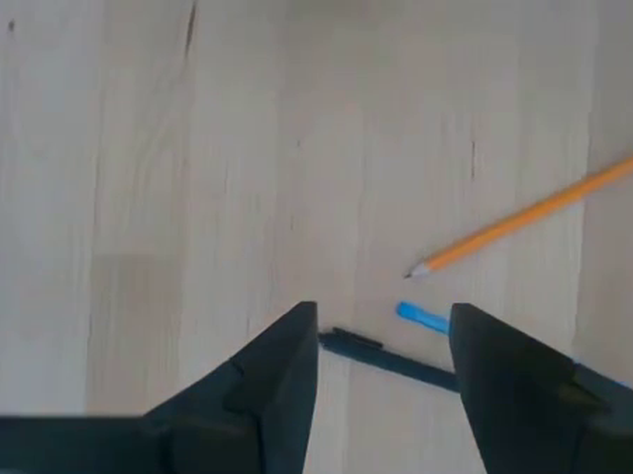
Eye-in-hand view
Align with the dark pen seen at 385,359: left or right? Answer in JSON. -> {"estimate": "right"}
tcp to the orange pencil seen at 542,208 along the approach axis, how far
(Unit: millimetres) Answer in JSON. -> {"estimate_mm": 168}
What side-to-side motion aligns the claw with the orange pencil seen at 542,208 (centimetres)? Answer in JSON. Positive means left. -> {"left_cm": -11.2}
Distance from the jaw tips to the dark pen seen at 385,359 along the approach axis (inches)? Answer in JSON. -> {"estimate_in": 4.9}
